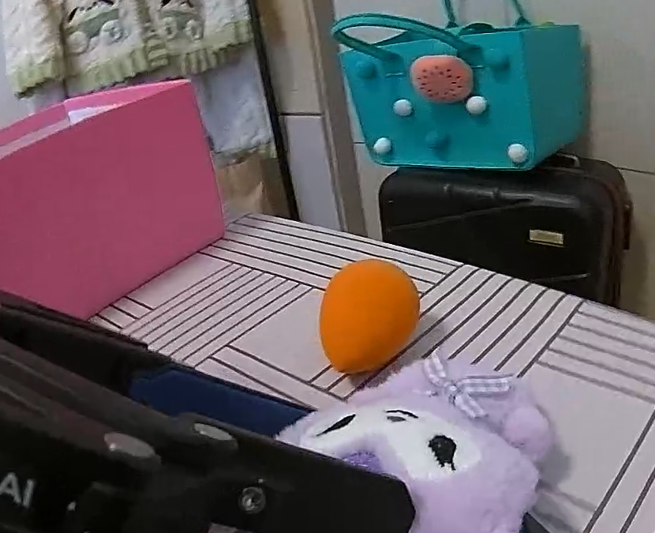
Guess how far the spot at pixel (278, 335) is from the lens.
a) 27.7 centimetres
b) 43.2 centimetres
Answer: a
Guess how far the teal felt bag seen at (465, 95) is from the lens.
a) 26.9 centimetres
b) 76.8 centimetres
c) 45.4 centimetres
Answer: b
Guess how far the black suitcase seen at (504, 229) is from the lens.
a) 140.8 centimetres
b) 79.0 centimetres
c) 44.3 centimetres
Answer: b
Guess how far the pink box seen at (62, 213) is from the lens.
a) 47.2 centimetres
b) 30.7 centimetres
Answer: b
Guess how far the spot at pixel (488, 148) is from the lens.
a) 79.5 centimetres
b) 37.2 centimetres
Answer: a
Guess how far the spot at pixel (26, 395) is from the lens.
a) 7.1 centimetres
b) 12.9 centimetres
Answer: a
